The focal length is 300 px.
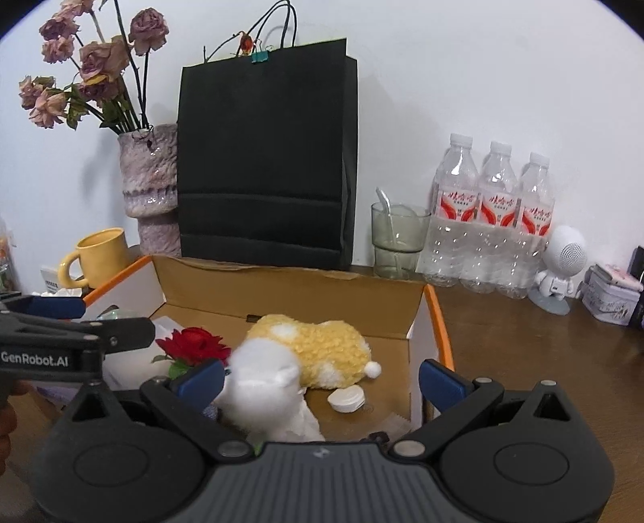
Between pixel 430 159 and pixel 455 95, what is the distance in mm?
113

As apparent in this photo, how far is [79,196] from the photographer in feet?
1.964

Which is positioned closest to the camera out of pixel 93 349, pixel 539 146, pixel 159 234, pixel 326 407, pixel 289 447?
pixel 289 447

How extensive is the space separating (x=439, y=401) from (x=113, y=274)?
496 millimetres

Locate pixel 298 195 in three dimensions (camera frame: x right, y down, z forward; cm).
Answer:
(-3.1, -11.5, 35.6)

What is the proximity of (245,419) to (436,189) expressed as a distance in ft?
1.247

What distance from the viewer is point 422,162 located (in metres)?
0.407

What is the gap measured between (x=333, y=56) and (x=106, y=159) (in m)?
0.600

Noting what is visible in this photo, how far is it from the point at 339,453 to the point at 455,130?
1.494 ft

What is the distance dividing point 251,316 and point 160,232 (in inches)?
10.23

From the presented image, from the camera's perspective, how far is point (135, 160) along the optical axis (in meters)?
0.371

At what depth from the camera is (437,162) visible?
0.400 m

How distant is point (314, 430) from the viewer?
19.0 cm

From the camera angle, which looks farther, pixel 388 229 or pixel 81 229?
pixel 81 229

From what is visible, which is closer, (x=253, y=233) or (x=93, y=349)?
(x=93, y=349)

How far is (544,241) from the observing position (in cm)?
35.7

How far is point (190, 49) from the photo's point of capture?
375mm

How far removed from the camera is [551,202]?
0.329 metres

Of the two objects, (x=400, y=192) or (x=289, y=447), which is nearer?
(x=289, y=447)

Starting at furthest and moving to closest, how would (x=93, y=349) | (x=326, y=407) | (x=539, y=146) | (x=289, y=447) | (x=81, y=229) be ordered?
1. (x=81, y=229)
2. (x=539, y=146)
3. (x=326, y=407)
4. (x=93, y=349)
5. (x=289, y=447)

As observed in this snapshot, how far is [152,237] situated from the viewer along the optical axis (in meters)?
0.451

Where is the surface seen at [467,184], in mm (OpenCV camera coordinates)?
(195, -143, 356)

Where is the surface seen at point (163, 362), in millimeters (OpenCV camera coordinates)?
(-125, 57, 205)
